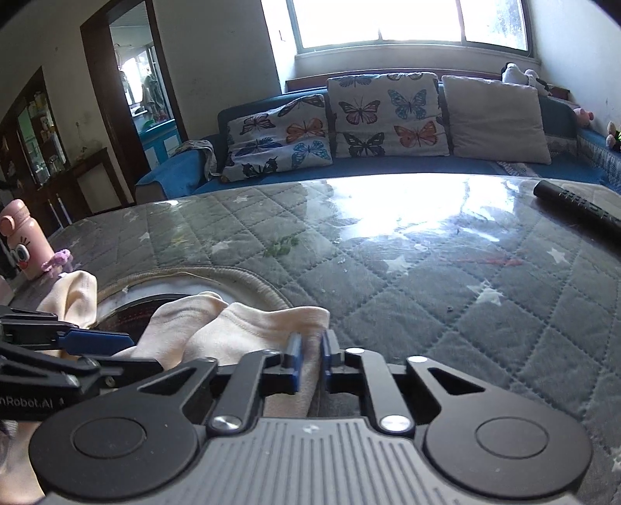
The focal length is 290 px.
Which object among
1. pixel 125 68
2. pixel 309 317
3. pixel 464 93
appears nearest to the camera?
pixel 309 317

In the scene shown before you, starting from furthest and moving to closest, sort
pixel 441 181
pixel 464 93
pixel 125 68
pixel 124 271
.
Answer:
pixel 125 68
pixel 464 93
pixel 441 181
pixel 124 271

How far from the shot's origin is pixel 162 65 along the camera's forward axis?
4.928 ft

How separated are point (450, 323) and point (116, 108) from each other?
2907 millimetres

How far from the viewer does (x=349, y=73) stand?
1.702 meters

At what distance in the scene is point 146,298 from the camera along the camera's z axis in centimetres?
24.9

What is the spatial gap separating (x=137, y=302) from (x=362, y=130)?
1.443 metres

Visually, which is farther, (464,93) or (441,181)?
(464,93)

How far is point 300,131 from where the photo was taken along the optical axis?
4.778 ft

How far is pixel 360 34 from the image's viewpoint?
1769 mm

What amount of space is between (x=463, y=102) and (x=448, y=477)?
5.484 feet

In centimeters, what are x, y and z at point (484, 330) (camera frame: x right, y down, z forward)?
(11.1, 3.9, 15.8)

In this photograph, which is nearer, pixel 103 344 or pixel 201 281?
pixel 103 344

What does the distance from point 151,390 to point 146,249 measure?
0.319 m

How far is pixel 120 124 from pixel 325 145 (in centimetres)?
199.4

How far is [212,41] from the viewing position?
1.389m

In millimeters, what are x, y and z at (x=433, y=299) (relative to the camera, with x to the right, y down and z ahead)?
(86, 21, 188)

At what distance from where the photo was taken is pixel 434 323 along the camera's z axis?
17.2 cm

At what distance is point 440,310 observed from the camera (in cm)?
17.9

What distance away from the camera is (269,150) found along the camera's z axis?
142.6 cm

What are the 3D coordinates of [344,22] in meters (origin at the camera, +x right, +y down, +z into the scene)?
(0.281, -2.040, 1.725)

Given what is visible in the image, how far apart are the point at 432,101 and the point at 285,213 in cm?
139.7

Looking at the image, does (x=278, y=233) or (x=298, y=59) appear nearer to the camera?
(x=278, y=233)
